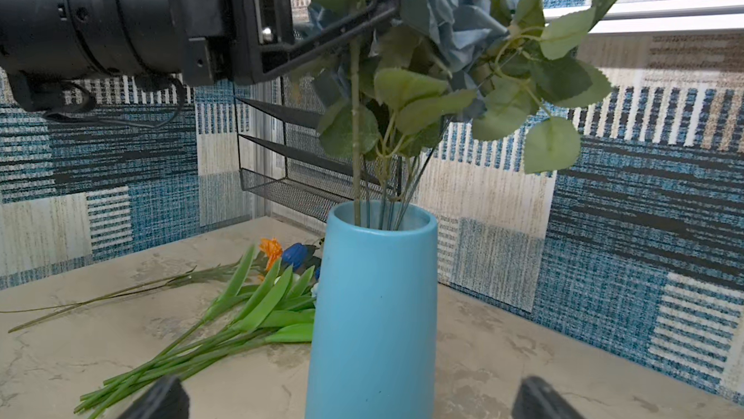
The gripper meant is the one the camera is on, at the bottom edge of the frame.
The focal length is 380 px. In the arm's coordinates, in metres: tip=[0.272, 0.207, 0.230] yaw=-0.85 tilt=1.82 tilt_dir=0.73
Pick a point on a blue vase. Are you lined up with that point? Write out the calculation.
Blue vase: at (372, 350)
Going straight down, the gripper lands: below the image
Error right in the image: about 0.018 m
Error up in the image: about 0.120 m
Image right, in the arm's axes = (cos(yaw), sin(yaw)) = (cos(-0.85), sin(-0.85)) = (0.660, -0.751)
Image up, in the arm's axes = (-sin(yaw), cos(yaw)) = (0.751, 0.660)
Move = error right * image right + error up * image up = 0.018 * (0.660, -0.751) + 0.120 * (0.751, 0.660) = (0.102, 0.066) m
Target = tip + move = (0.272, 0.207) + (0.102, 0.066) = (0.374, 0.273) m
Distance to move = sqrt(0.102^2 + 0.066^2) = 0.121 m
Lined up (within 0.02 m)? 0.121 >= 0.02, so no
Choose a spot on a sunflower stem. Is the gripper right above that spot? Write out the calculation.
Sunflower stem: at (355, 100)
Going straight down, the gripper lands: below the image
Error right in the image: about 0.002 m
Error up in the image: about 0.129 m
Image right, in the arm's axes = (cos(yaw), sin(yaw)) = (cos(-0.85), sin(-0.85)) = (0.660, -0.751)
Image up, in the arm's axes = (-sin(yaw), cos(yaw)) = (0.751, 0.660)
Move = error right * image right + error up * image up = 0.002 * (0.660, -0.751) + 0.129 * (0.751, 0.660) = (0.098, 0.084) m
Target = tip + move = (0.272, 0.207) + (0.098, 0.084) = (0.370, 0.291) m
Distance to move = sqrt(0.098^2 + 0.084^2) = 0.129 m
Lined up (within 0.02 m)? 0.129 >= 0.02, so no
